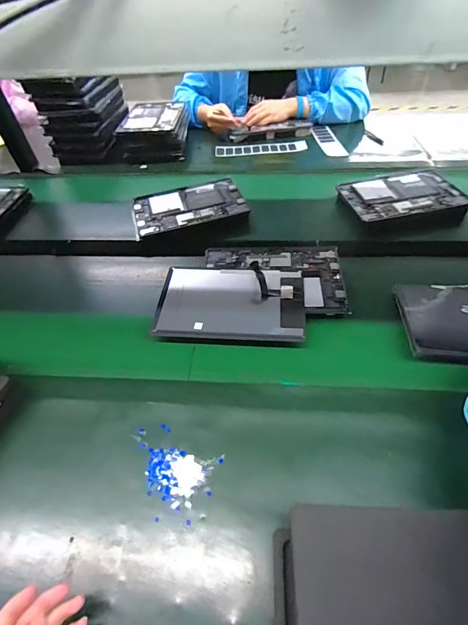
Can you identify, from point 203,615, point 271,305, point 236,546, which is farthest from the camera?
point 271,305

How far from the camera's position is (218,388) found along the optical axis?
53.0cm

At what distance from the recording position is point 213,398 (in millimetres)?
521

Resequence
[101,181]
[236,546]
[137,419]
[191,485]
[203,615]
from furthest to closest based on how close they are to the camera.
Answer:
[101,181], [137,419], [191,485], [236,546], [203,615]

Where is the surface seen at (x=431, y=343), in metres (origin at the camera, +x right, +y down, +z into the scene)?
(0.299, 0.046, 0.531)

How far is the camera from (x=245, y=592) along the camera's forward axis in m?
0.38

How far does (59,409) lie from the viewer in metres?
0.51

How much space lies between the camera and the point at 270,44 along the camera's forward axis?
0.21m

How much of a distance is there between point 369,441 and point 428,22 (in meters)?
0.43

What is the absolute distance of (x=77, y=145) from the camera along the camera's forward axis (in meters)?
1.02

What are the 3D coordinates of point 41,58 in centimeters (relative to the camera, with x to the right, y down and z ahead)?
(-12.4, -16.3, 22.5)

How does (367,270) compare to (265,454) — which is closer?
(265,454)

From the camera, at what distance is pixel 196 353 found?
22.57 inches

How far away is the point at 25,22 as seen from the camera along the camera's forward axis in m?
0.20

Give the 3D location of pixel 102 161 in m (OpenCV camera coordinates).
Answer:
(-0.387, -0.444, 1.033)

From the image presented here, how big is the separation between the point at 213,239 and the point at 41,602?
697mm

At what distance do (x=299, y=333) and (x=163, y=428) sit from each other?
0.816 feet

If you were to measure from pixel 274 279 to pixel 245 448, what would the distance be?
0.971 feet

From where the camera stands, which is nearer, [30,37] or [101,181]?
[30,37]

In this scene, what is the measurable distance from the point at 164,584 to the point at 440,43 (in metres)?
0.53

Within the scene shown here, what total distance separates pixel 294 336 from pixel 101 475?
337 mm

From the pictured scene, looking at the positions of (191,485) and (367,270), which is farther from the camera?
(367,270)

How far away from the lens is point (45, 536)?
17.11 inches
